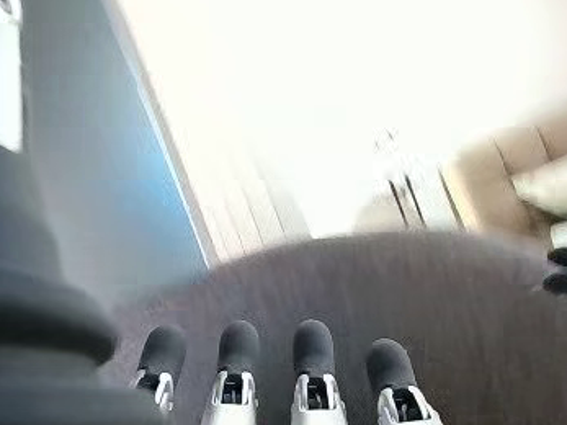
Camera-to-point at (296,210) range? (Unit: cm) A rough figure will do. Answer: ~192 centimeters
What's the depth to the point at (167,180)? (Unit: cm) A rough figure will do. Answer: ~96 centimeters
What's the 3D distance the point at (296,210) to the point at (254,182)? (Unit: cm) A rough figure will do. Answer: ~19 centimeters
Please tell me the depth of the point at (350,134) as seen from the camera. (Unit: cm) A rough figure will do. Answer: ~194 centimeters
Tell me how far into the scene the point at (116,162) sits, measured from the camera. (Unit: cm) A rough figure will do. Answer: ~94 centimeters
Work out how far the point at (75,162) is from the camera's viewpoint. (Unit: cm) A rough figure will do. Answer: ~93 centimeters
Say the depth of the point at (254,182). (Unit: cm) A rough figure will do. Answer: ~188 centimeters
